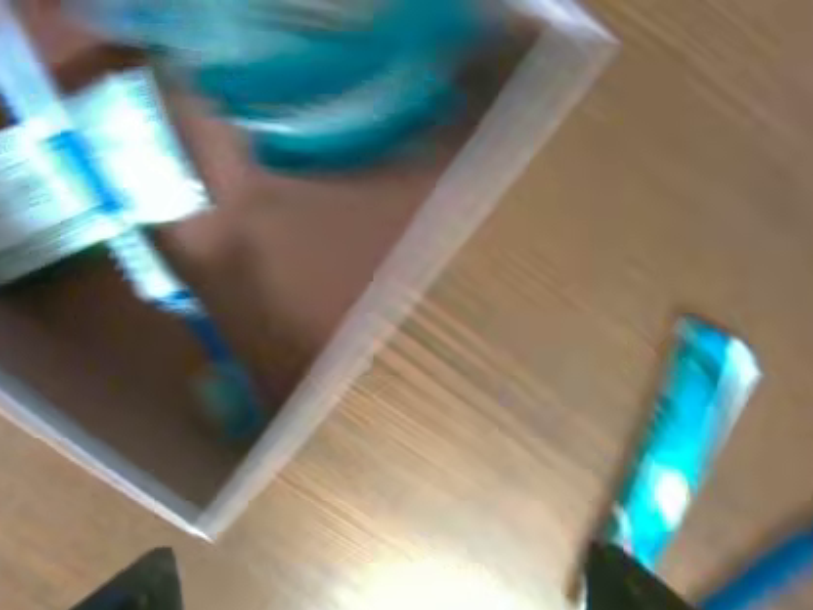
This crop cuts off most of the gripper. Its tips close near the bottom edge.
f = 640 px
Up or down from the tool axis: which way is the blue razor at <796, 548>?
Down

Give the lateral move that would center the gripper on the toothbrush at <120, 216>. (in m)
0.098 meters left

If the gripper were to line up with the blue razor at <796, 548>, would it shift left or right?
Right

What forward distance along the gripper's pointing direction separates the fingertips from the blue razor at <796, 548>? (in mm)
158 millimeters

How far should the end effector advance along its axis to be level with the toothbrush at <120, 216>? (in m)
0.175 meters

